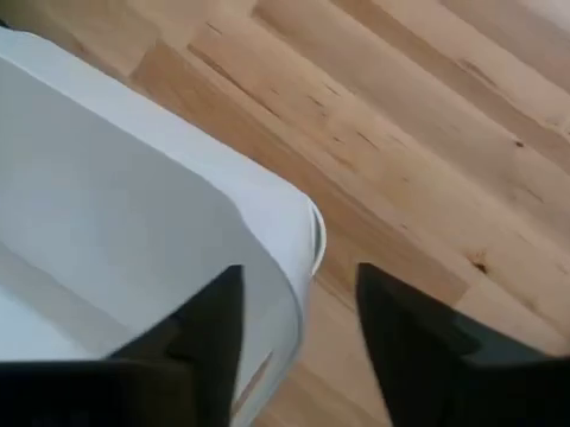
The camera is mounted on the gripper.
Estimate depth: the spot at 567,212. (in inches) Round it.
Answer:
11 inches
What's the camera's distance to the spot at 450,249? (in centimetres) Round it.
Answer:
27 centimetres
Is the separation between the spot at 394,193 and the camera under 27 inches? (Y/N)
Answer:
Y
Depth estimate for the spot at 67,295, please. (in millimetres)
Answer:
278 millimetres
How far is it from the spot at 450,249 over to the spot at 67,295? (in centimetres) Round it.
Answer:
28 centimetres
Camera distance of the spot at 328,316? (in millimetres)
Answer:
277 millimetres
